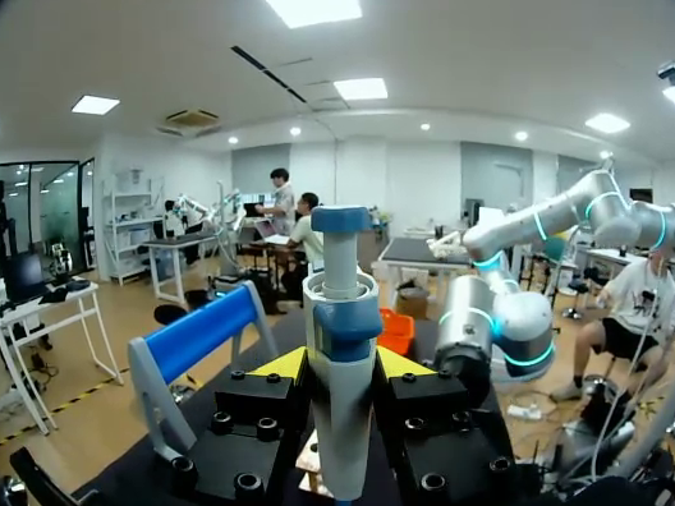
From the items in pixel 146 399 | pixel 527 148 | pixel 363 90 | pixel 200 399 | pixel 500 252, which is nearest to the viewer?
pixel 146 399

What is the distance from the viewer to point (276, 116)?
3.95 m

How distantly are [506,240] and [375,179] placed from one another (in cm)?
490.6

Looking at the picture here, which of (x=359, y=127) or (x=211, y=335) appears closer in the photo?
(x=211, y=335)

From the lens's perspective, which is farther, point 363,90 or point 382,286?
point 382,286

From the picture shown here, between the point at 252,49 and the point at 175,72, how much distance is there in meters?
0.90

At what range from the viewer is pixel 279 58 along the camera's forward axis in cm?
212.7

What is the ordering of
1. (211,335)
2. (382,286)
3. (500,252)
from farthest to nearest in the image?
(382,286)
(500,252)
(211,335)

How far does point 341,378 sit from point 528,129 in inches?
196.66

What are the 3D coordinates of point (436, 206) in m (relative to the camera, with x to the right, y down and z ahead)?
(2.002, -0.938, 5.186)

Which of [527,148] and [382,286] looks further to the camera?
[527,148]

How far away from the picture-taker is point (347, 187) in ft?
17.98

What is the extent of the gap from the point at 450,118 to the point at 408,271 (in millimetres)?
2459

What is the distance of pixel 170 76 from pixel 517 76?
3.69 meters

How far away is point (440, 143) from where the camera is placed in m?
4.95

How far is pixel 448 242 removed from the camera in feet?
7.99

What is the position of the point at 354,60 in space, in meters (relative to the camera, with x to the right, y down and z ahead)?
(0.171, -1.943, 2.242)

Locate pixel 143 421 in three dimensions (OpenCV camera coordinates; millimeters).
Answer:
(-1153, 1008, 1071)

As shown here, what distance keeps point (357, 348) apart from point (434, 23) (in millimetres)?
2400

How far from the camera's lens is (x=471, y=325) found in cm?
37.0

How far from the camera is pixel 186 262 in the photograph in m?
4.15

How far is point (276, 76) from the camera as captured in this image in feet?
8.30

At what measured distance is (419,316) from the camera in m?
2.54
